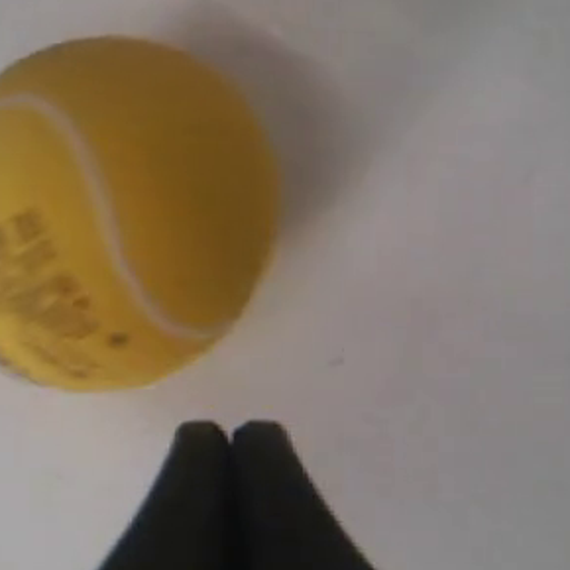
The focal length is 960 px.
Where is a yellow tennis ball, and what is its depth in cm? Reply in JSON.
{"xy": [103, 219], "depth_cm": 14.4}
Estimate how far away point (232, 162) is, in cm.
15.7
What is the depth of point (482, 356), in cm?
18.3
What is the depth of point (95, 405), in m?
0.196
